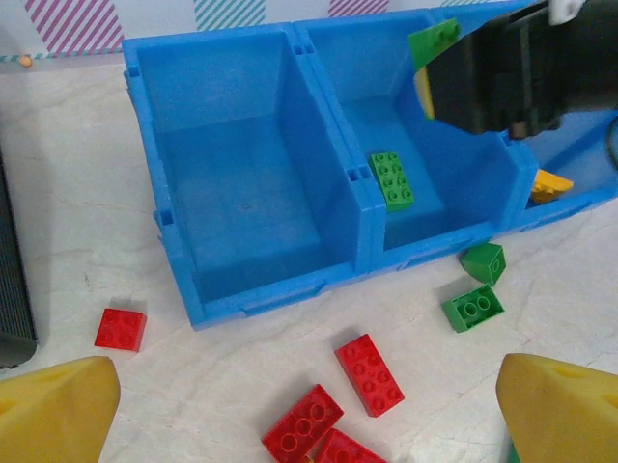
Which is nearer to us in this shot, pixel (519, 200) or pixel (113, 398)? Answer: Pixel (113, 398).
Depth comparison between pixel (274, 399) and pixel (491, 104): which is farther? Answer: Pixel (274, 399), it's more distant.
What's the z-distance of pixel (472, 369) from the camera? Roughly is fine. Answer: It's about 0.36 meters away.
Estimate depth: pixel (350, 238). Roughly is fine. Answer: That's 0.32 meters.
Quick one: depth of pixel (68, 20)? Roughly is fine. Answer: Approximately 0.42 meters.
